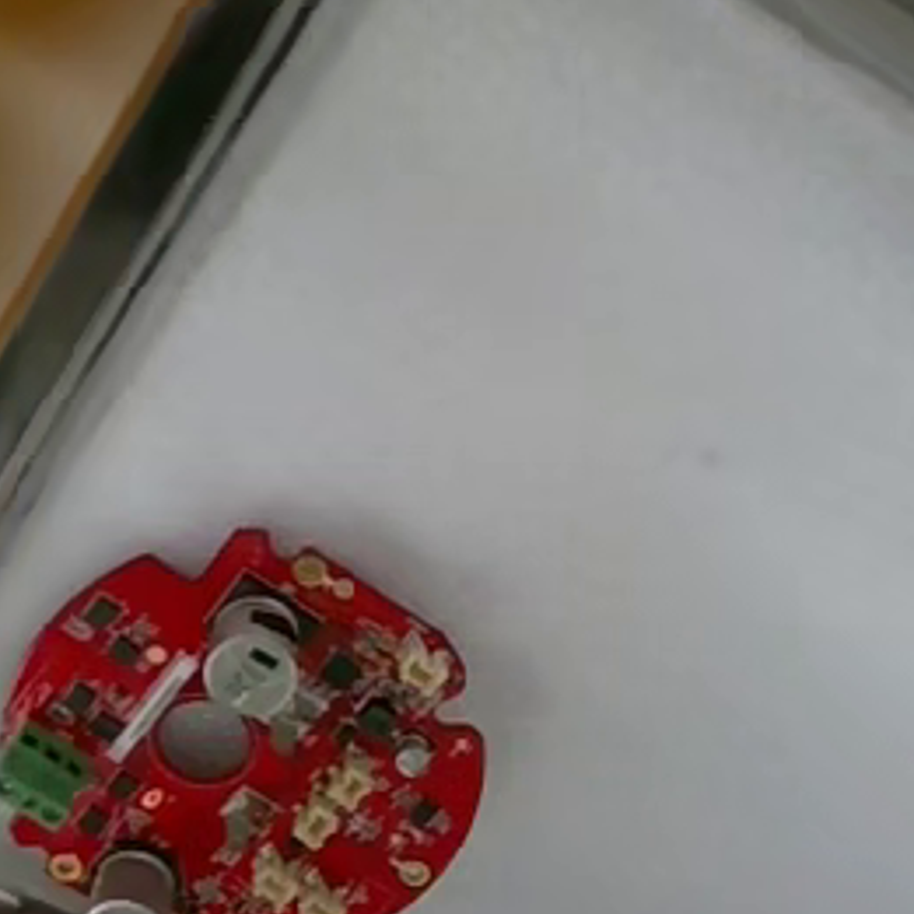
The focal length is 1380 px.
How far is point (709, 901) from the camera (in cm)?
30.0
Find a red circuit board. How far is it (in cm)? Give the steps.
Location: (295, 754)
Edges: (51, 624), (433, 879)
Apparent span = √((433 − 51)² + (879 − 624)²) = 459 px
Actual span ≈ 9.1 cm
Distance = focal length × actual span ÷ apparent span = 1380 × 9.1 ÷ 459 = 27.4 cm
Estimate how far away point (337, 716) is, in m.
0.26
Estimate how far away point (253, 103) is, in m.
0.22
